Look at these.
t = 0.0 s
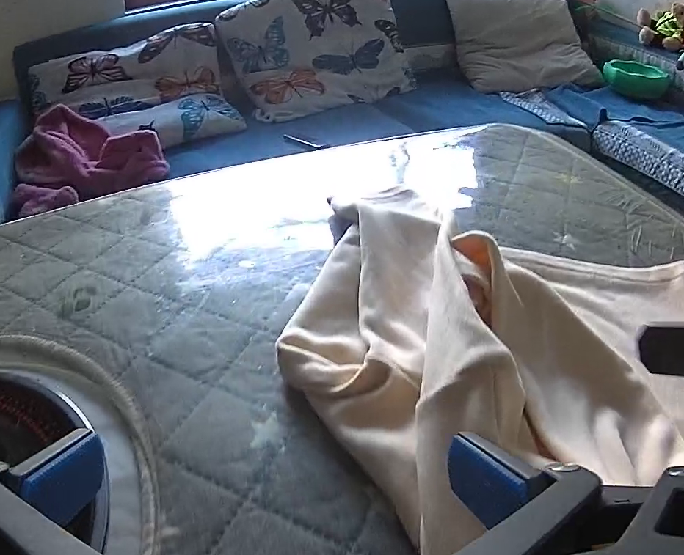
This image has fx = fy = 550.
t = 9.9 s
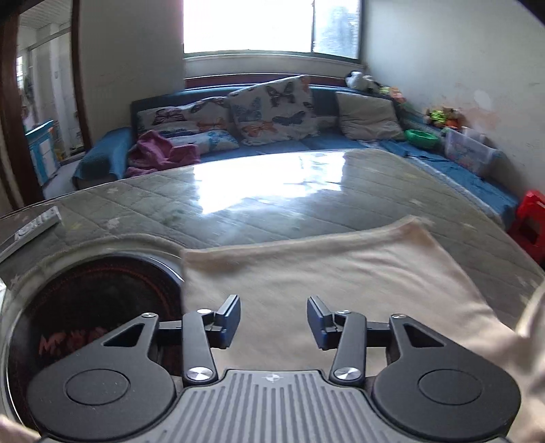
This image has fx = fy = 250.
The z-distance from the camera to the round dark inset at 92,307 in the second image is 19.7 centimetres.
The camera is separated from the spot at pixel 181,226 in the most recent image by 29.4 centimetres.
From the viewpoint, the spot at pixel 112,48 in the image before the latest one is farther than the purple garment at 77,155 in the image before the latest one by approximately 32.3 centimetres.
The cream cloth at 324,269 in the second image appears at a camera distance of 23.4 centimetres.
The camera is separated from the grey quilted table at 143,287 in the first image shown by 35.7 centimetres.
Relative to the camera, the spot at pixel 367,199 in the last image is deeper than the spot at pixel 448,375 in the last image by 30.4 centimetres.
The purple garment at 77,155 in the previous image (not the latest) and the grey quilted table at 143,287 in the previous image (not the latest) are 100.4 centimetres apart.
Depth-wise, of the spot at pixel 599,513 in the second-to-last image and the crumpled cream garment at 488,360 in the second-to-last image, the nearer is the spot at pixel 599,513 in the second-to-last image.
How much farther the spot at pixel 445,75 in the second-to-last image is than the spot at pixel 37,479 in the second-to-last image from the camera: 181.8 centimetres.
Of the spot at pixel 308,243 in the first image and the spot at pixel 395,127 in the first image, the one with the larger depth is the spot at pixel 395,127 in the first image.
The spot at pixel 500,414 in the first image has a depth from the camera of 19.2 centimetres.
